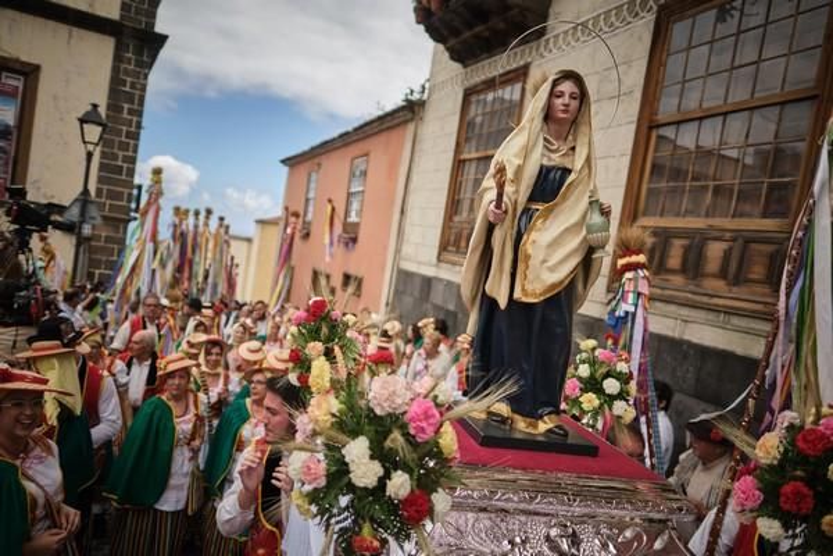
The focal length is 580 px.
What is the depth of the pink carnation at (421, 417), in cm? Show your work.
Endpoints: (421, 397), (421, 442)
True size ≈ 14.2 cm
Size in the image = 442 - 397 = 45 px
Depth = focal length × true size / size in the image = 580 × 14.2 / 45 = 183.0 cm
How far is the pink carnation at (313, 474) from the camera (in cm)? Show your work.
Endpoints: (313, 454), (313, 488)
True size ≈ 10.9 cm
Size in the image = 488 - 454 = 34 px
Depth = focal length × true size / size in the image = 580 × 10.9 / 34 = 185.9 cm
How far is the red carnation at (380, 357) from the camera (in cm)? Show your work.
Endpoints: (366, 357), (394, 357)
True size ≈ 15.5 cm
Size in the image = 394 - 366 = 28 px
Depth = focal length × true size / size in the image = 580 × 15.5 / 28 = 321.1 cm
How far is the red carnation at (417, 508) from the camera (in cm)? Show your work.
Endpoints: (414, 489), (414, 527)
True size ≈ 11.5 cm
Size in the image = 527 - 489 = 38 px
Depth = focal length × true size / size in the image = 580 × 11.5 / 38 = 175.5 cm
